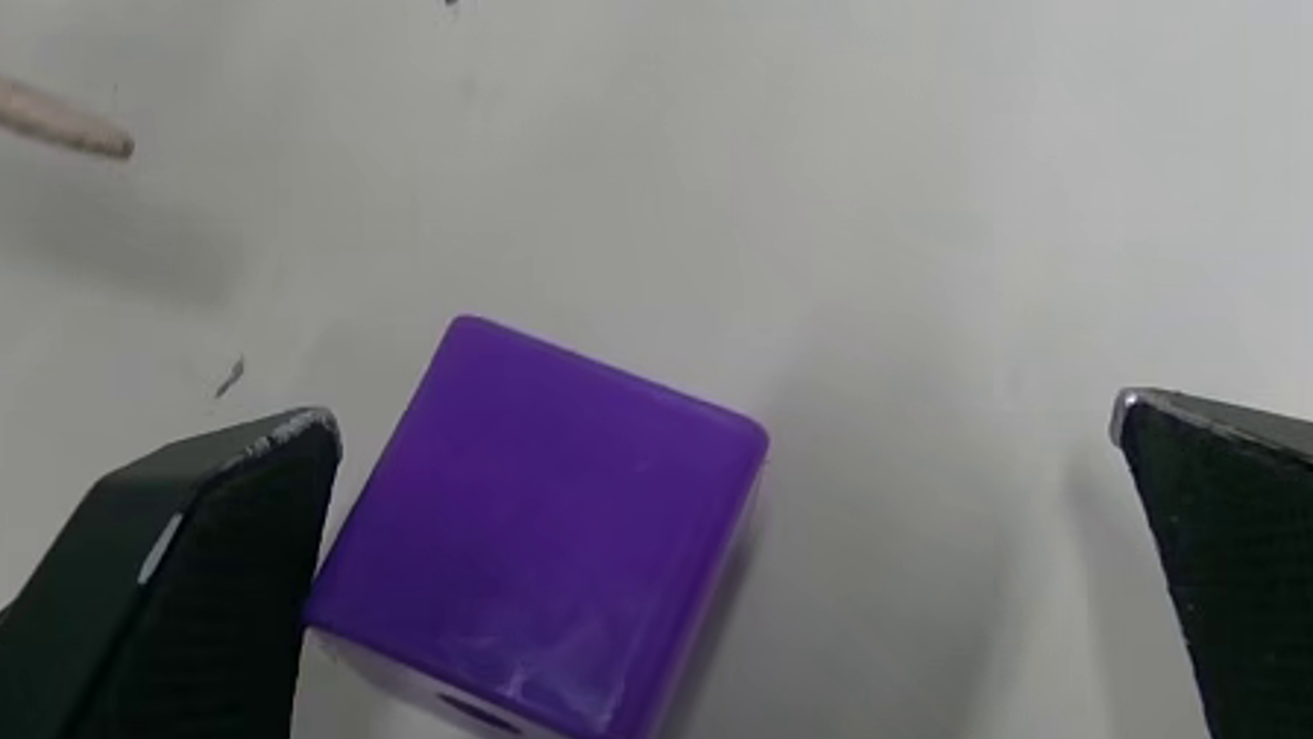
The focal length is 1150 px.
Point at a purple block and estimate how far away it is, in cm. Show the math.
Position in the image: (540, 549)
Endpoints: (376, 470), (713, 621)
Apparent size = √((713 − 376)² + (621 − 470)²) = 369 px
True size ≈ 2.9 cm
Distance = focal length × true size / apparent size = 1150 × 2.9 / 369 = 9.0 cm
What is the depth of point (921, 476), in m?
0.116
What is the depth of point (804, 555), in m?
0.112
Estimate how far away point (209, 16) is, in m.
0.144
